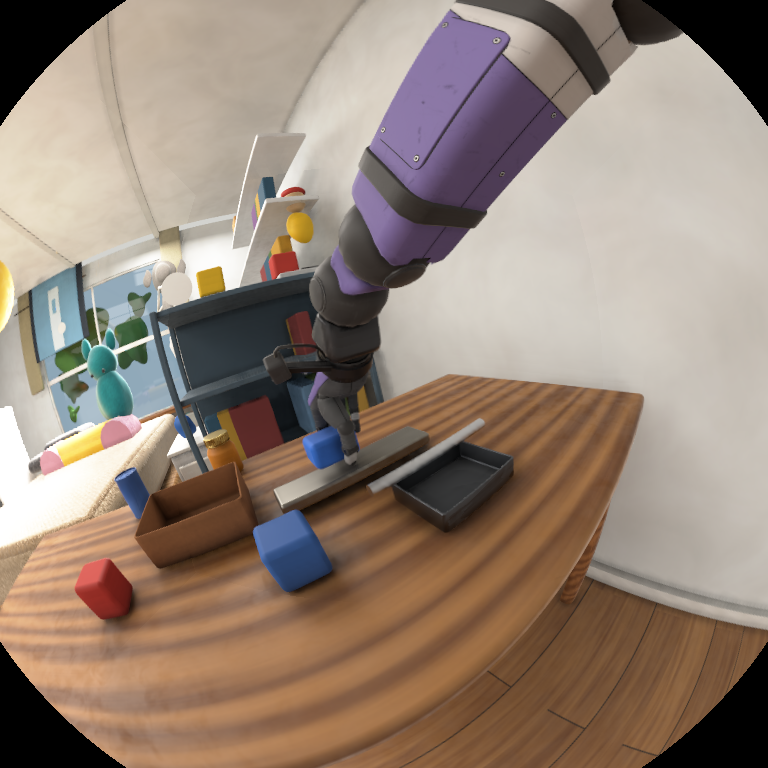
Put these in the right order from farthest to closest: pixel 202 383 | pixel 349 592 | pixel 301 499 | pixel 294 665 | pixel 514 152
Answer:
1. pixel 202 383
2. pixel 301 499
3. pixel 349 592
4. pixel 294 665
5. pixel 514 152

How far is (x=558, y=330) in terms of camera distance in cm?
61.0

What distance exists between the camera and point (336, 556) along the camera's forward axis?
26.2 cm

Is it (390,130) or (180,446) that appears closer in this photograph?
(390,130)

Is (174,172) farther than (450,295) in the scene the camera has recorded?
Yes

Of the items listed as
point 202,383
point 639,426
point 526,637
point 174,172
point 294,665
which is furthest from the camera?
point 174,172

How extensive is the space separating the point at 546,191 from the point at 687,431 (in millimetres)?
663

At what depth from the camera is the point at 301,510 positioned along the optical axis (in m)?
0.357

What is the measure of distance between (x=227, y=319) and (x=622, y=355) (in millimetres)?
1648

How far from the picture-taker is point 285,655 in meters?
0.143

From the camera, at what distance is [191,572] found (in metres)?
0.238

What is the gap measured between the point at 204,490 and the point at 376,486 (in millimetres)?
322

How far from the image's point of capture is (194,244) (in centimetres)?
251.0

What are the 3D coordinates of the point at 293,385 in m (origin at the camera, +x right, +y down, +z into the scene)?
(-0.456, 0.008, 1.354)

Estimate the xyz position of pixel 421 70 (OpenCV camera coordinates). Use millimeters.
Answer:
(18, -152, 71)

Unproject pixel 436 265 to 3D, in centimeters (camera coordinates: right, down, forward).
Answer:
(17.9, -40.5, 88.3)

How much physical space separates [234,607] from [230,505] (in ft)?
0.440

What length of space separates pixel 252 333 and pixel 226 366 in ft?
0.756

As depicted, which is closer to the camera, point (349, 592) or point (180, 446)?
point (349, 592)

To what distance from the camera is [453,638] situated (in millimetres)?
145

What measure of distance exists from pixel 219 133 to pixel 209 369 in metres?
1.792

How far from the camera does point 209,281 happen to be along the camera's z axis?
40.69 inches

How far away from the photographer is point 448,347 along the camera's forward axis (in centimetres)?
97.5
